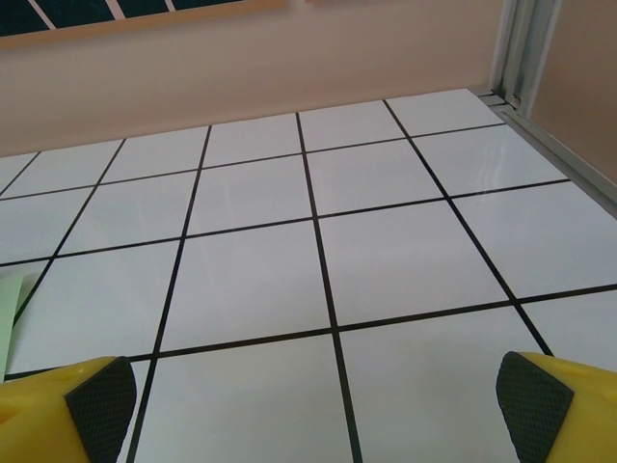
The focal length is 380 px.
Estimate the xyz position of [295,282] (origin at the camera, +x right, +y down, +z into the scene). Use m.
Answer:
(-0.008, 0.029, 0.238)

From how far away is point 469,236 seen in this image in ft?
0.822

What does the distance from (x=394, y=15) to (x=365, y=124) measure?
0.449ft

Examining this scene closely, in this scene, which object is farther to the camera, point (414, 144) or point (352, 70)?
point (352, 70)

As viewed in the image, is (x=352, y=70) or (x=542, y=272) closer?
(x=542, y=272)

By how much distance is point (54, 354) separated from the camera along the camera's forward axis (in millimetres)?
217

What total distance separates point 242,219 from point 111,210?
4.80 inches

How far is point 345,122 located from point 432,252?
0.208m

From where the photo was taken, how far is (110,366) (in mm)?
84

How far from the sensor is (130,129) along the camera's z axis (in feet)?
1.514

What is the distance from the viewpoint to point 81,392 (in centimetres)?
7.4

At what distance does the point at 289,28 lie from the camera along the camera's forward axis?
16.32 inches

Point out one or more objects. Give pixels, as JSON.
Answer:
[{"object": "plane", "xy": [8, 299]}]

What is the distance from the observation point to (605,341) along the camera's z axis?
18.5cm

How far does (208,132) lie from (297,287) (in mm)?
257

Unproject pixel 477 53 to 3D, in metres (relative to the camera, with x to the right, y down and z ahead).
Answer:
(0.203, -0.217, 0.451)

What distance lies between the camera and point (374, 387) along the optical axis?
0.595 ft

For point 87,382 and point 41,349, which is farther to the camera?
point 41,349
